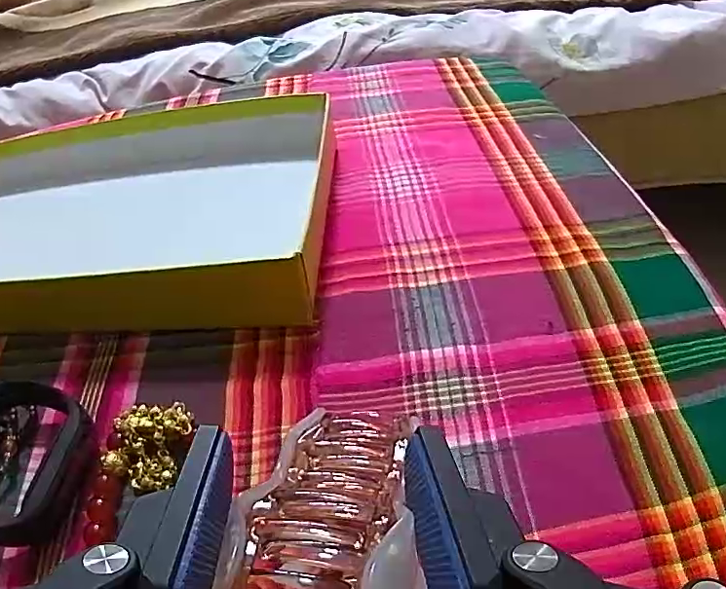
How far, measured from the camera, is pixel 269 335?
0.23m

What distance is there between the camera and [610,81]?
0.67m

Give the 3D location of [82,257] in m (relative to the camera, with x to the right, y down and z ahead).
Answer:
(-0.141, -0.019, 0.279)

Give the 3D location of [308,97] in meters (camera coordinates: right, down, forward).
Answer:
(-0.029, -0.109, 0.321)

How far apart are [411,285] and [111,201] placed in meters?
0.18

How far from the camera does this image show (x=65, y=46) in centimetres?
75.5

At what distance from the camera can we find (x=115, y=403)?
20.9cm

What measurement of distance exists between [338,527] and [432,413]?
8.4 cm

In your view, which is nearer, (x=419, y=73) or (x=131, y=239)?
(x=131, y=239)

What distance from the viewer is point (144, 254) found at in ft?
0.90

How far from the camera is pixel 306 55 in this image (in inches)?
25.52

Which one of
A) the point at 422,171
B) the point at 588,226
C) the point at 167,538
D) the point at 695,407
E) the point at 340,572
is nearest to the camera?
the point at 167,538

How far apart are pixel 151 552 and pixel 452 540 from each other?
0.147ft

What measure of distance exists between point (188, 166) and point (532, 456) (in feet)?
0.83

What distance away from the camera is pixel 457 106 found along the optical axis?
1.218ft

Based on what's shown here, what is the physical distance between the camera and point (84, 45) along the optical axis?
74.0cm

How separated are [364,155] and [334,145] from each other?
18mm

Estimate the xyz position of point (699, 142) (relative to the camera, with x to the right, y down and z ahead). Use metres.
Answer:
(0.479, -0.212, 0.734)

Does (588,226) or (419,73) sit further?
(419,73)

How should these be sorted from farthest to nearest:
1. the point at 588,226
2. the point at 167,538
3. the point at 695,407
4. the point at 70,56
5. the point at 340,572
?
the point at 70,56, the point at 588,226, the point at 695,407, the point at 340,572, the point at 167,538

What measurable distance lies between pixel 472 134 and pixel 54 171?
0.26 meters

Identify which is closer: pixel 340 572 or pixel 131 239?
pixel 340 572

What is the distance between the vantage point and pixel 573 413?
0.625 ft
